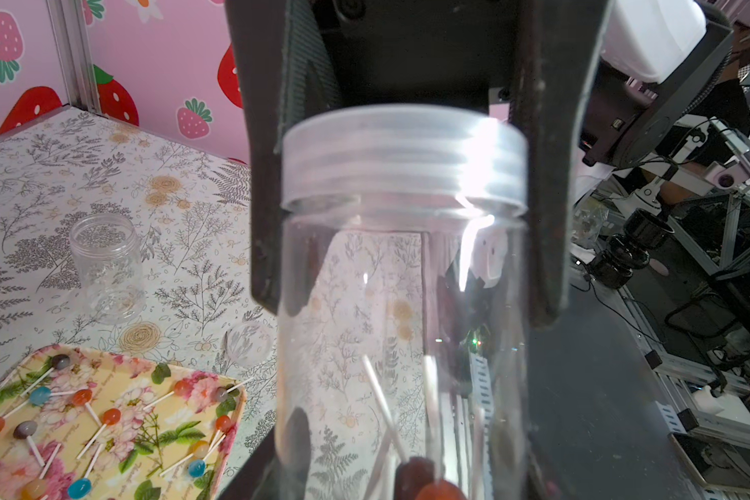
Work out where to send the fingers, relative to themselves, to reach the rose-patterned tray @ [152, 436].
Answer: Should be 24.8 cm left, 23.8 cm down and 15.1 cm forward.
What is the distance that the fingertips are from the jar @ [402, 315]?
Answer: Approximately 4.9 cm.
